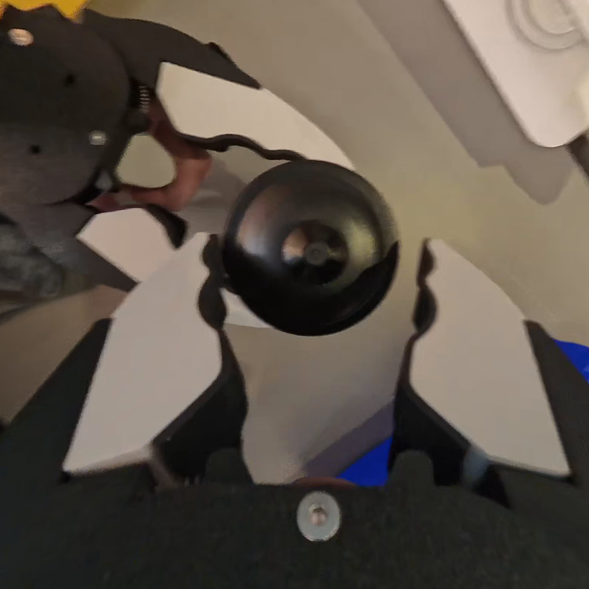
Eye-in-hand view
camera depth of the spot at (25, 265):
10.6 inches
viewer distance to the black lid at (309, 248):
4.7 inches
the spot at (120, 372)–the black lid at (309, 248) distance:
2.6 inches
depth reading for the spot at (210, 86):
5.8 inches
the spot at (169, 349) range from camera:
3.2 inches
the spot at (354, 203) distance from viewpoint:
4.9 inches
